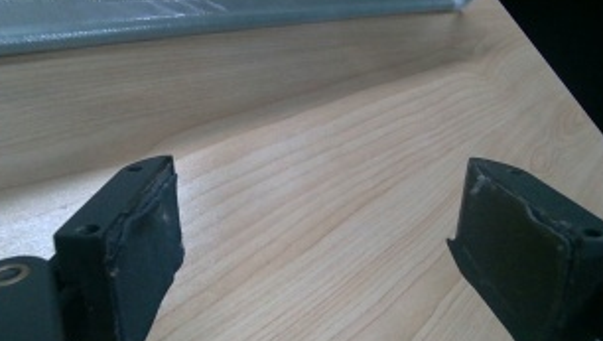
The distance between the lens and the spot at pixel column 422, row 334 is 21.2 cm.
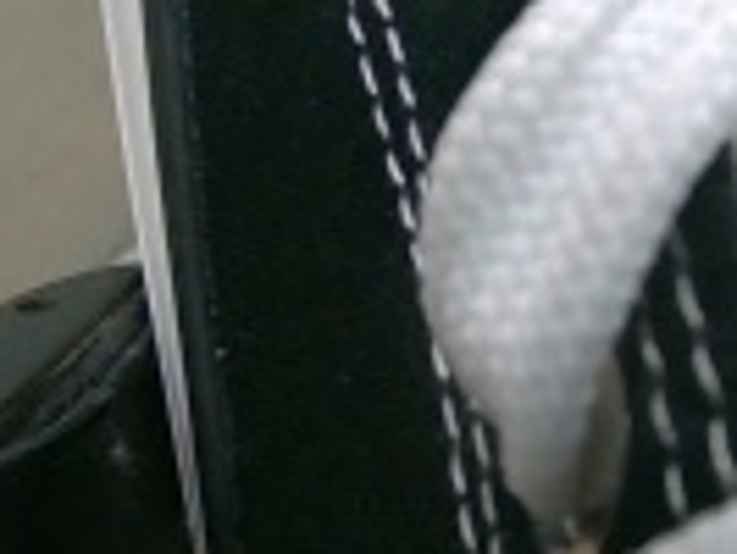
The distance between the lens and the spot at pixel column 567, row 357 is 5.9 cm.
